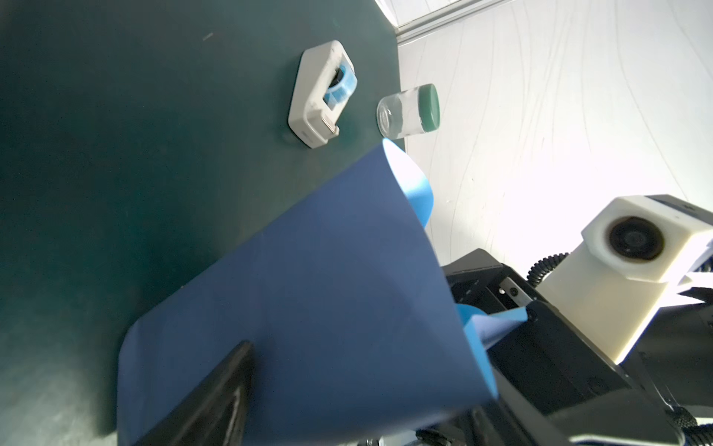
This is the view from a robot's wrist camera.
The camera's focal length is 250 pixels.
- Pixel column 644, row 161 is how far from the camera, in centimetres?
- 50.0 centimetres
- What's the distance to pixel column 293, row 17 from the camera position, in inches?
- 12.3 inches
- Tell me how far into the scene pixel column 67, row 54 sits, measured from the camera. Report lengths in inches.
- 5.6 inches
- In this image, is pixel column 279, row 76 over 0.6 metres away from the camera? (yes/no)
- no
